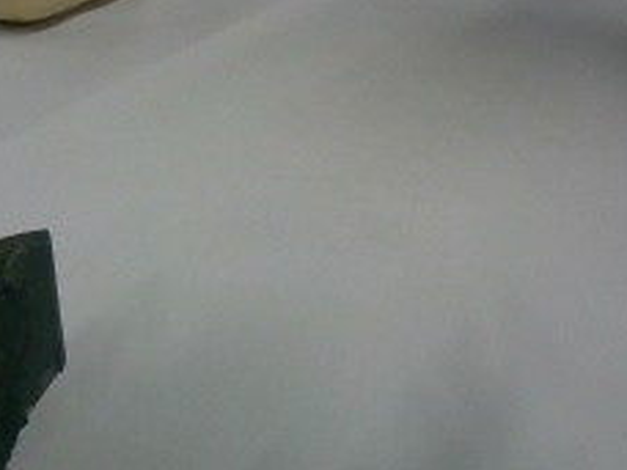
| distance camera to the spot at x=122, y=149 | 20.2 cm |
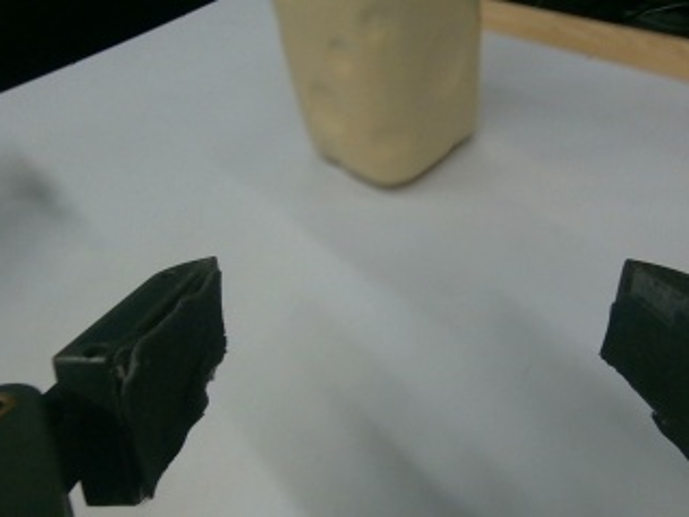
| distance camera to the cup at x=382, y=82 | 20.8 cm |
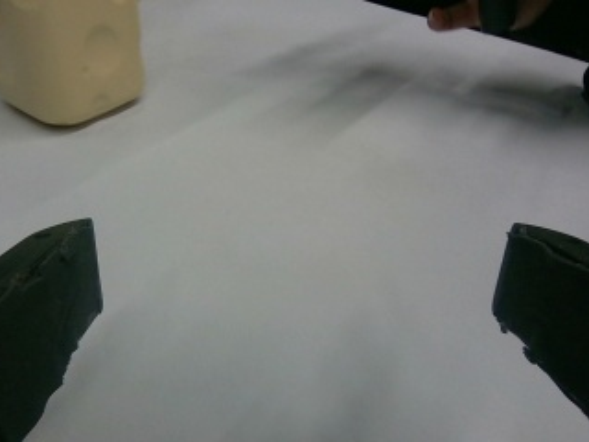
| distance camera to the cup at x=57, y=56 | 21.4 cm |
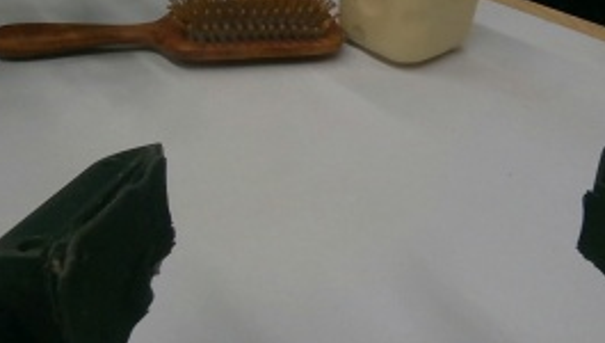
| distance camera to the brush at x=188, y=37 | 33.4 cm |
